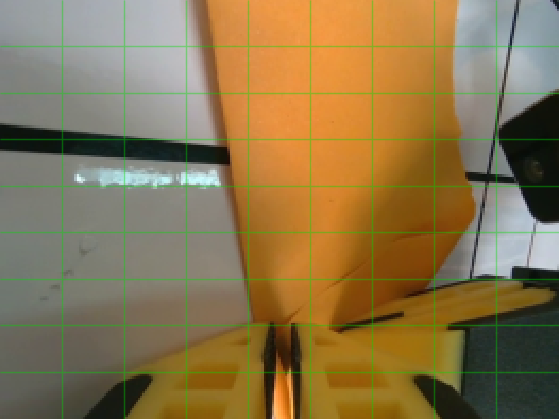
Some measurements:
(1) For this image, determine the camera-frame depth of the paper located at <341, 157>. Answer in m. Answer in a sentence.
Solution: The image puts the paper located at <341, 157> at a depth of 0.100 m.
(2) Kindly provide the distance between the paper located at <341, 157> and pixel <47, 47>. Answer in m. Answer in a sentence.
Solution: The paper located at <341, 157> and pixel <47, 47> are 0.072 m apart.
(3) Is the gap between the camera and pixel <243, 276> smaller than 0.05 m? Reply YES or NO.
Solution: NO
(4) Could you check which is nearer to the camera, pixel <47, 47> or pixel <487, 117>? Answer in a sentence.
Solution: Of pixel <47, 47> and pixel <487, 117>, the shallower in depth is pixel <47, 47>.
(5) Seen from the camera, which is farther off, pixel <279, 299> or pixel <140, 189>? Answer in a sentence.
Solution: Seen from the camera, of pixel <279, 299> and pixel <140, 189> the further one is pixel <279, 299>.
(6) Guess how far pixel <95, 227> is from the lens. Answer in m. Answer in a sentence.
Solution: Looking through the camera, pixel <95, 227> is about 0.063 m away.
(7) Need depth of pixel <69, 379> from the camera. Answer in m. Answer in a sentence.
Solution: Pixel <69, 379> sits 0.064 m from the camera.
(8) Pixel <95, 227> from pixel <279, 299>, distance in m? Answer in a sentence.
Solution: The actual distance between pixel <95, 227> and pixel <279, 299> is close to 0.050 m.
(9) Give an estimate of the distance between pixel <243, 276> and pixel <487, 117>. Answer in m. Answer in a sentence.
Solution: From pixel <243, 276> to pixel <487, 117> it is 0.145 m.
